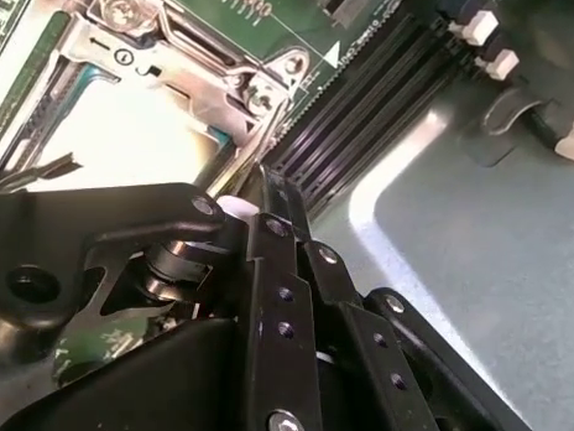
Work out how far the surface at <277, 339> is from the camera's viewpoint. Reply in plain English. The distance between the lens and the surface at <277, 339> is 7.9 cm.
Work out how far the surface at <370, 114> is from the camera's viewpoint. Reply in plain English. The distance between the lens and the surface at <370, 114> is 16.3 cm.
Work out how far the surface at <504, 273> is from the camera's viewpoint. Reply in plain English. The distance between the lens and the surface at <504, 273> is 15.7 cm.
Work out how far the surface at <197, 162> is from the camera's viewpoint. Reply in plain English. The distance between the lens and the surface at <197, 162> is 14.1 cm.
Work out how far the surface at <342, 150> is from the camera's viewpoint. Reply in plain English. The distance between the lens and the surface at <342, 150> is 17.0 cm.
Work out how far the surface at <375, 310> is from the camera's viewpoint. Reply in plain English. The distance between the lens and the surface at <375, 310> is 11.3 cm.
